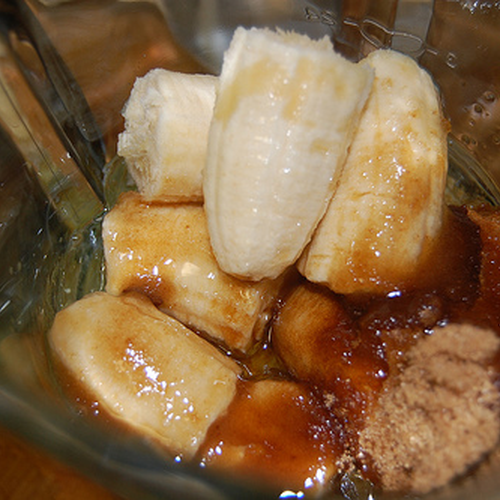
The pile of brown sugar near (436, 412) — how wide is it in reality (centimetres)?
3 cm.
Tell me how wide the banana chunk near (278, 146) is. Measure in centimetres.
3 cm.
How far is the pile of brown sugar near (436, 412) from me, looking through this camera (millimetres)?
198 mm.
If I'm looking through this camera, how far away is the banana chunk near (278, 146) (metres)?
0.21 m.
